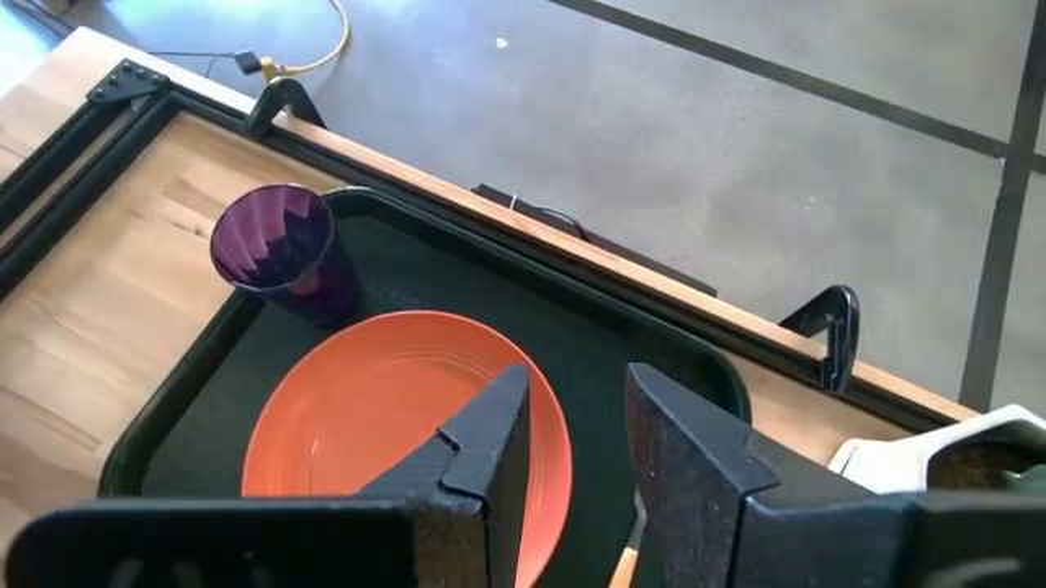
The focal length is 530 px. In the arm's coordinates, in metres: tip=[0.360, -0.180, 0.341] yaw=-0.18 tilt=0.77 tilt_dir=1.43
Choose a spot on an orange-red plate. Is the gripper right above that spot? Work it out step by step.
Orange-red plate: at (365, 399)
Spot straight below the gripper: (564, 486)
Gap right in the picture: about -0.167 m
Gap up in the picture: about 0.070 m
Picture right, in the arm's axes = (cos(yaw), sin(yaw)) = (cos(-0.18), sin(-0.18)) = (0.984, -0.179)
Picture up, in the arm's axes = (-sin(yaw), cos(yaw)) = (0.179, 0.984)
Move = gap right * picture right + gap up * picture up = -0.167 * (0.984, -0.179) + 0.070 * (0.179, 0.984) = (-0.152, 0.099) m
New position = tip + move = (0.360, -0.180) + (-0.152, 0.099) = (0.208, -0.081) m
Length of the move = sqrt((-0.152)^2 + 0.099^2) = 0.181 m
Lined up (within 0.02 m)? 0.181 >= 0.02, so no
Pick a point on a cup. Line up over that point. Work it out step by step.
Cup: at (278, 253)
Spot straight below the gripper: (564, 486)
Gap right in the picture: about -0.234 m
Gap up in the picture: about 0.179 m
Picture right, in the arm's axes = (cos(yaw), sin(yaw)) = (cos(-0.18), sin(-0.18)) = (0.984, -0.179)
Picture up, in the arm's axes = (-sin(yaw), cos(yaw)) = (0.179, 0.984)
Move = gap right * picture right + gap up * picture up = -0.234 * (0.984, -0.179) + 0.179 * (0.179, 0.984) = (-0.198, 0.218) m
New position = tip + move = (0.360, -0.180) + (-0.198, 0.218) = (0.162, 0.038) m
Length of the move = sqrt((-0.198)^2 + 0.218^2) = 0.294 m
Lined up before moving (within 0.02 m)? 0.294 >= 0.02, so no
